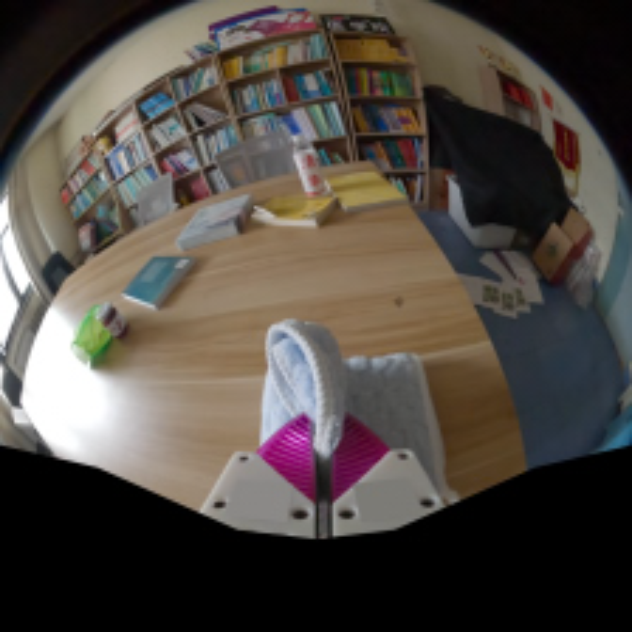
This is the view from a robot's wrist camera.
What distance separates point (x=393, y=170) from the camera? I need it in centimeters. I'd say 164.7 cm.
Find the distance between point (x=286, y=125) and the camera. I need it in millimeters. That's 1441 mm.
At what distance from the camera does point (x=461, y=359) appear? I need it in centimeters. The camera is 29.7 cm from point (x=461, y=359).
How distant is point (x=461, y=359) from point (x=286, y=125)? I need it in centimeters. Estimated: 193.4 cm.
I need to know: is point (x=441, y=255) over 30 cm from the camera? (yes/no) yes
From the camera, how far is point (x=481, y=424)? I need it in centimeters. Around 23.2 cm.
